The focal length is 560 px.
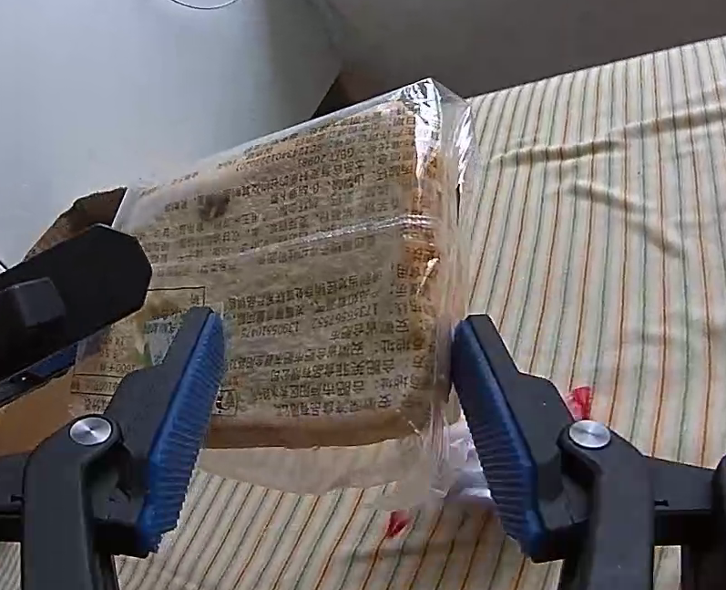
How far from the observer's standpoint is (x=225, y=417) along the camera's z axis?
12.1cm

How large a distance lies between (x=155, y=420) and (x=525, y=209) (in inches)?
9.56

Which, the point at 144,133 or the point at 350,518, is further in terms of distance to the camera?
the point at 144,133

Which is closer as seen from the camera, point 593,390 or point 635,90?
point 593,390

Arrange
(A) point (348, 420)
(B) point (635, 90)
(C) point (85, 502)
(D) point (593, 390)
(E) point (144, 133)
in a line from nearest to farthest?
(C) point (85, 502), (A) point (348, 420), (D) point (593, 390), (B) point (635, 90), (E) point (144, 133)

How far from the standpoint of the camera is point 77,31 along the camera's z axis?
0.494 metres

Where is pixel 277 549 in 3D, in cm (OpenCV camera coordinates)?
(-3.5, 11.3, 22.6)

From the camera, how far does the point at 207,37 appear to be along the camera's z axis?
645mm

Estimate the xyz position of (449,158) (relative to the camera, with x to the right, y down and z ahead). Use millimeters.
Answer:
(19, -29, 116)

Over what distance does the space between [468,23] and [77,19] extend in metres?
0.539

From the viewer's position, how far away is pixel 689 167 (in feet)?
0.793

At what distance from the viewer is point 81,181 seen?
0.514 meters

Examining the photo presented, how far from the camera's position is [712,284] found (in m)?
0.202

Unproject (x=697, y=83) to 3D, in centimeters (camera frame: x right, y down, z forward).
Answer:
(19.7, -11.1, 26.7)

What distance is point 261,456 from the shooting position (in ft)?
0.399

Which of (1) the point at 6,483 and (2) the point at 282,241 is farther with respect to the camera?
(2) the point at 282,241

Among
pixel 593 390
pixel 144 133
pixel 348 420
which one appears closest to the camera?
pixel 348 420

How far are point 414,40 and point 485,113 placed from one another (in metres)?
0.515

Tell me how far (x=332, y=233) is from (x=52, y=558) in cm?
8.2

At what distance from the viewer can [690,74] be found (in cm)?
27.4

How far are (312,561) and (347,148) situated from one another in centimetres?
17.3

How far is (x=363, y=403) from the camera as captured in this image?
0.352 feet

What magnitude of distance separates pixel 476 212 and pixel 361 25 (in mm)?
631
